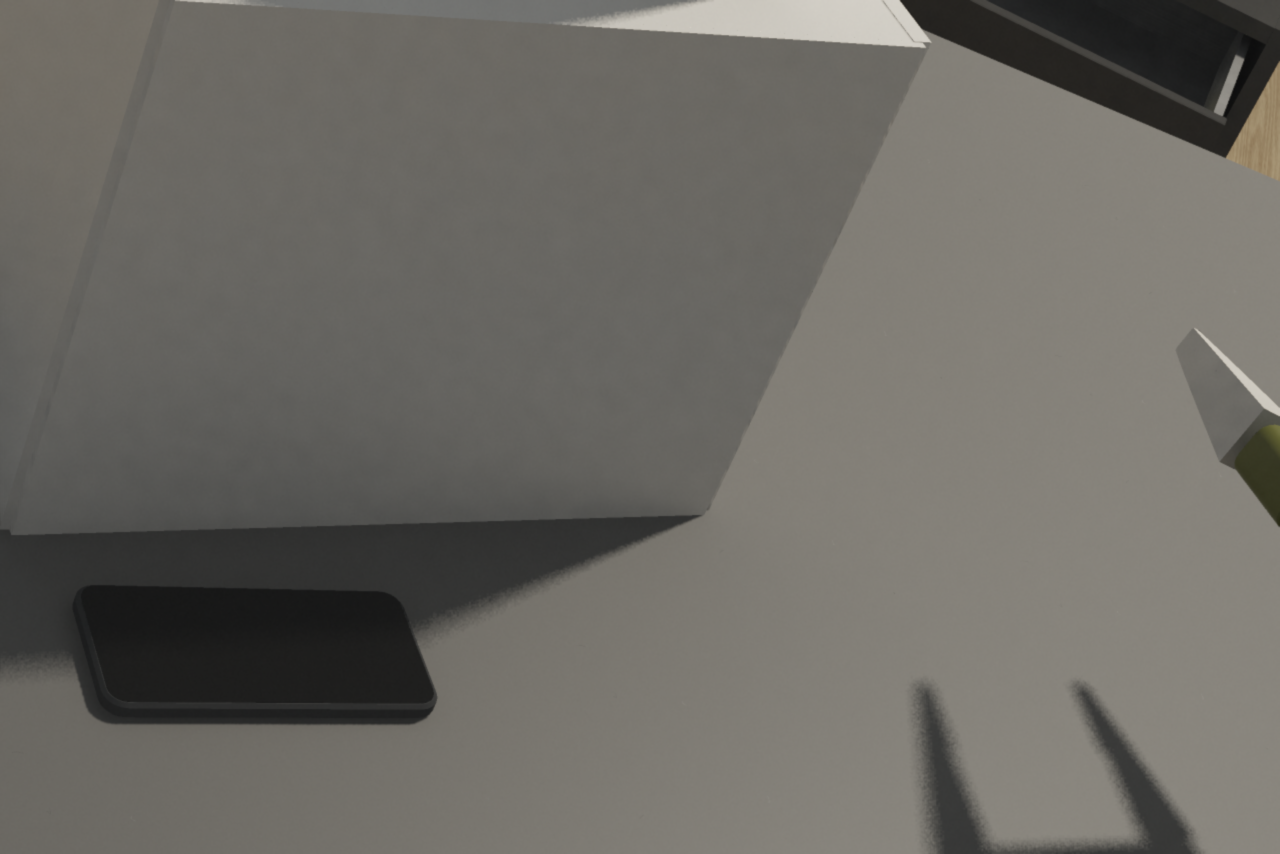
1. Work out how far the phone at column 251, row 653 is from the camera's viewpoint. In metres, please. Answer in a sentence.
The camera is separated from the phone at column 251, row 653 by 1.30 meters.
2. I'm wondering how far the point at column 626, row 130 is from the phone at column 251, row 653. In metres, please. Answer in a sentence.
Between the phone at column 251, row 653 and the point at column 626, row 130, the distance is 0.26 meters.
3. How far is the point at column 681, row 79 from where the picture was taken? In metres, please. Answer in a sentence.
In this image, the depth of the point at column 681, row 79 is roughly 1.29 meters.
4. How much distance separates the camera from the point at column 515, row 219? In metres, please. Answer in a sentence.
The distance between the lens and the point at column 515, row 219 is 1.31 meters.
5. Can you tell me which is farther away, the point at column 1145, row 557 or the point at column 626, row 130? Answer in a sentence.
Depth comparison of the point at column 1145, row 557 and the point at column 626, row 130: the farther is the point at column 1145, row 557.
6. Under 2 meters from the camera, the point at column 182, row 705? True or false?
true
